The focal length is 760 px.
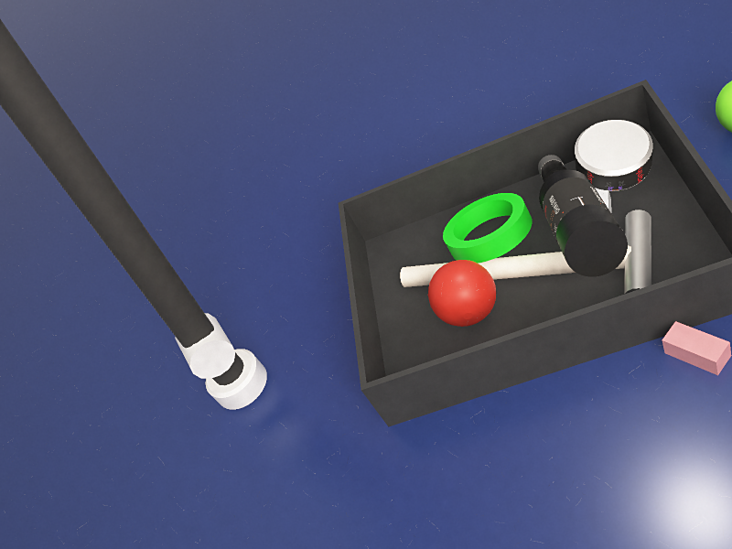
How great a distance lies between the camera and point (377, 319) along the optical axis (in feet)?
3.015

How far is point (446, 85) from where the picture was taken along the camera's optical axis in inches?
46.68

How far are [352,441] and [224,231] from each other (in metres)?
0.471

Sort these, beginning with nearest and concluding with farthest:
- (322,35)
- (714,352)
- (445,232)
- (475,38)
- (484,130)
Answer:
(714,352) < (445,232) < (484,130) < (475,38) < (322,35)

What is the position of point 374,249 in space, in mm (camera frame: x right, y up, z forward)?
(11, 33, 1002)

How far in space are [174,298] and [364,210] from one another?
0.291 metres

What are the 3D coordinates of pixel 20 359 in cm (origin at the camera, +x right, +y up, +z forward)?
(-53.1, -13.0, 116.6)

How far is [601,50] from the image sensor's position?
3.567 feet

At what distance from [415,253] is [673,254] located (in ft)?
1.010

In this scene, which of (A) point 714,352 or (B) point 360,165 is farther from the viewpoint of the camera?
(B) point 360,165

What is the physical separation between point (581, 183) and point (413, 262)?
0.797 ft

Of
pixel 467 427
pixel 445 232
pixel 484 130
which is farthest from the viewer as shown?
pixel 484 130

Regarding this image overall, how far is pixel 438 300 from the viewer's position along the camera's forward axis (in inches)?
32.24

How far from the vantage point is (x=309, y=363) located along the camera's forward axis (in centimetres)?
92.1

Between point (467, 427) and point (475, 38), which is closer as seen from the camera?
point (467, 427)

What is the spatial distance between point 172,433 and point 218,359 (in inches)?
5.66

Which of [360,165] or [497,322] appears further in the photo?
[360,165]

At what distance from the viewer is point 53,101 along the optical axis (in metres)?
0.656

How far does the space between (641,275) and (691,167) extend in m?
0.138

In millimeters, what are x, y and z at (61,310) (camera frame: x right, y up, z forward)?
(-484, -57, 1207)

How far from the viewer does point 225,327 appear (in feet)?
3.363

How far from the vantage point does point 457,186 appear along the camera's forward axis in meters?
0.971

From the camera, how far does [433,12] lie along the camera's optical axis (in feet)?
4.421
